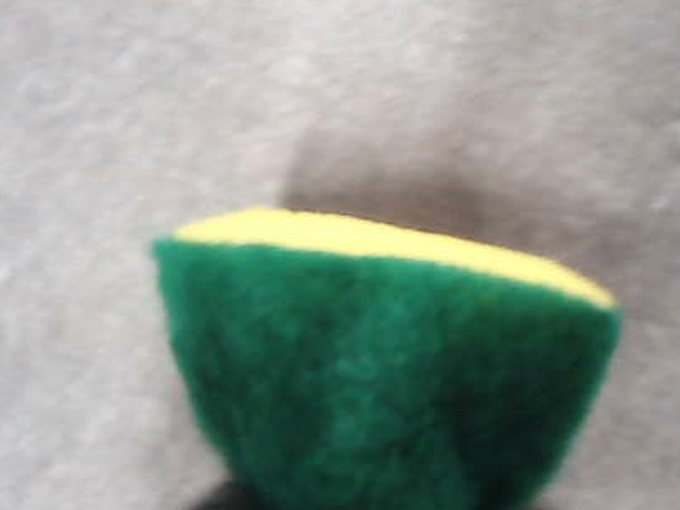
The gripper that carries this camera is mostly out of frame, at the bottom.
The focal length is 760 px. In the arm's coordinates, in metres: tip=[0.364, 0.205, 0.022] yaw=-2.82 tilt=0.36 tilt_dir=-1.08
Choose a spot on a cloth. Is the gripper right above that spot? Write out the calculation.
Cloth: at (387, 396)
Where the gripper would land: (366, 487)
Error right in the picture ≈ 0.005 m
Error up in the picture ≈ 0.018 m
Picture right, in the arm's axes = (cos(yaw), sin(yaw)) = (cos(-2.82), sin(-2.82)) = (-0.949, -0.316)
Picture up, in the arm's axes = (-sin(yaw), cos(yaw)) = (0.316, -0.949)
Move = error right × picture right + error up × picture up = 0.005 × (-0.949, -0.316) + 0.018 × (0.316, -0.949) = (0.001, -0.019) m
Goal = tip + move = (0.364, 0.205) + (0.001, -0.019) = (0.365, 0.186) m
Length of the move = √(0.001² + (-0.019)²) = 0.019 m
Lined up (within 0.02 m)? 0.019 < 0.02, so yes
